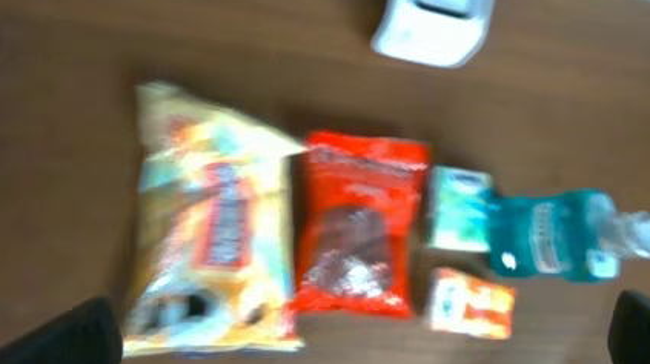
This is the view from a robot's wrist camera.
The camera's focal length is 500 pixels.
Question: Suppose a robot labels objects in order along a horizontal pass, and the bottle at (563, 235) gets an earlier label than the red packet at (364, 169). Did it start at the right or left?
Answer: right

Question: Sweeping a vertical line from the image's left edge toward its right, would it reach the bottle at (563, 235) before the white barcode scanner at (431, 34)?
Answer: no

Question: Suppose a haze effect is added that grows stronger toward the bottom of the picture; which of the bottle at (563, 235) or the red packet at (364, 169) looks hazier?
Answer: the bottle

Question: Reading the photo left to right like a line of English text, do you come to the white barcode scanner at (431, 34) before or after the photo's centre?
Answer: after

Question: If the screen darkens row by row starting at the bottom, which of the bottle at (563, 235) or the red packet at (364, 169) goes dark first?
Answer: the bottle

